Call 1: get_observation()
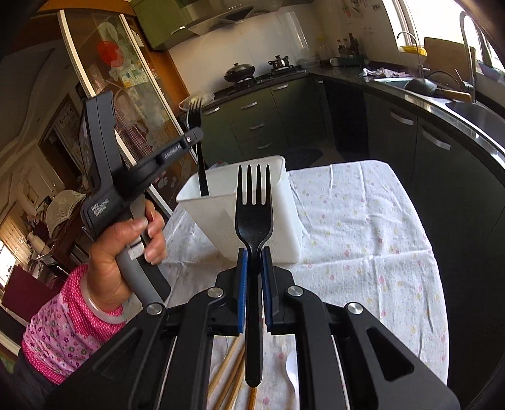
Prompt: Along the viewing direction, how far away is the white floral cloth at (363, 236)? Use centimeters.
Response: Close to 27.7 cm.

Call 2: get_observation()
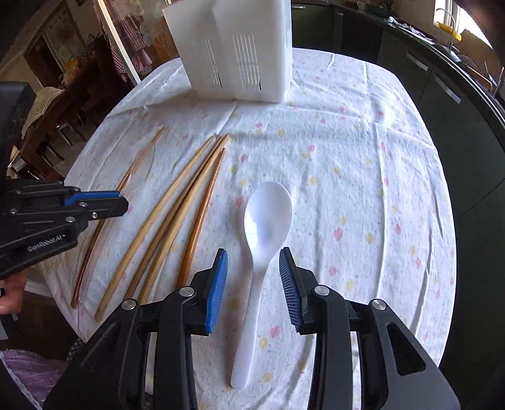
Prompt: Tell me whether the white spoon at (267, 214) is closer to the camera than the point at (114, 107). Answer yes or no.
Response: yes

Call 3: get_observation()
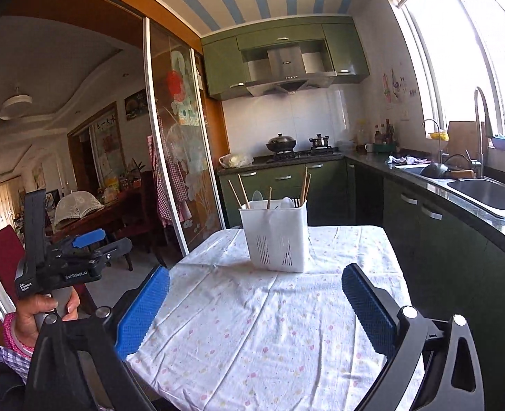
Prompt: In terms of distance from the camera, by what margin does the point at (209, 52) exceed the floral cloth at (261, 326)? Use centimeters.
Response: It's 156.3 cm deeper.

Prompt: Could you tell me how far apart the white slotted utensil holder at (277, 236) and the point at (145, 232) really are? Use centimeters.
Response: ~179.5 cm

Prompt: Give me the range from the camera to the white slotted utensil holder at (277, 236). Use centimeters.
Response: It's roughly 45.0 cm from the lens.

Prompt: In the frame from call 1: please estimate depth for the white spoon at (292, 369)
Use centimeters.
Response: 17.7 cm, roughly.

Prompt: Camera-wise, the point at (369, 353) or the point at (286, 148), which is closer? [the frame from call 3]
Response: The point at (369, 353) is the nearer one.

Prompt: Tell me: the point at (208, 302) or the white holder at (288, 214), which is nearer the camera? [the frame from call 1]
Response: It looks like the point at (208, 302) is nearer.

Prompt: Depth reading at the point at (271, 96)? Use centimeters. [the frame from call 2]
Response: It's roughly 21.4 cm from the lens.

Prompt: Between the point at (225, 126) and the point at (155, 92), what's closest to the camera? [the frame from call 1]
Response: That would be the point at (155, 92).

